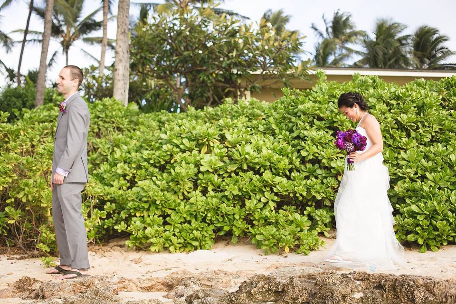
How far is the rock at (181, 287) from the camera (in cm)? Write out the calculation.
Edge pixels: (165, 297), (198, 280)
Actual size ≈ 32.3 cm
Apparent size = √((198 − 165)² + (297 − 280)²) = 37 px
Focal length ≈ 420 px
Depth = focal length × actual size ÷ apparent size = 420 × 32.3 ÷ 37 = 366.6 cm
